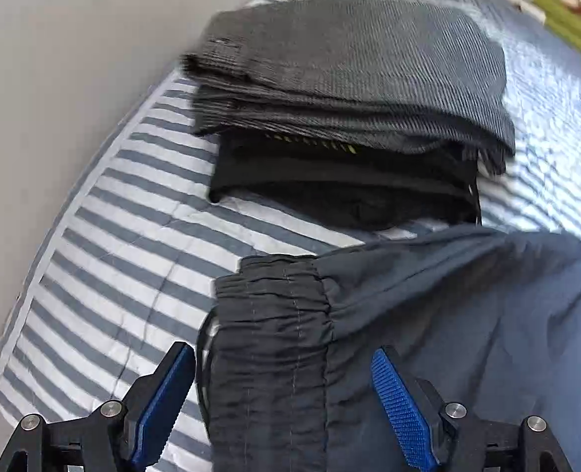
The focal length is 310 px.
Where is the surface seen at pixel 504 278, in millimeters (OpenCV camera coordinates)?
(140, 24, 164)

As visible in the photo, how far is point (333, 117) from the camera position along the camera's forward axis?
0.180m

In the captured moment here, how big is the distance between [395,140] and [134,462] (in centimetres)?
19.8

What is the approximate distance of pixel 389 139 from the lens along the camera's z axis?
179mm

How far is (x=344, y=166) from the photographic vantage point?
0.194 m

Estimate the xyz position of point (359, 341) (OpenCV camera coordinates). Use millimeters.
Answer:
(35, 53, 147)

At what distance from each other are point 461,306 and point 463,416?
114 millimetres

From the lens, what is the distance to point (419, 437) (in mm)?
61

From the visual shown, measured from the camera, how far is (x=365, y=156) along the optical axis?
0.630 ft

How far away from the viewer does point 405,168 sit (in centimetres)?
19.2

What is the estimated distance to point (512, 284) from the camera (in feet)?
0.538

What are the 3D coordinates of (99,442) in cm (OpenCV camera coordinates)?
(-4.4, 4.7, 4.9)

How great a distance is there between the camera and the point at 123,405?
0.207 ft

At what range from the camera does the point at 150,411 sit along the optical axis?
0.064 meters

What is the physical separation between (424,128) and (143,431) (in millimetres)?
203
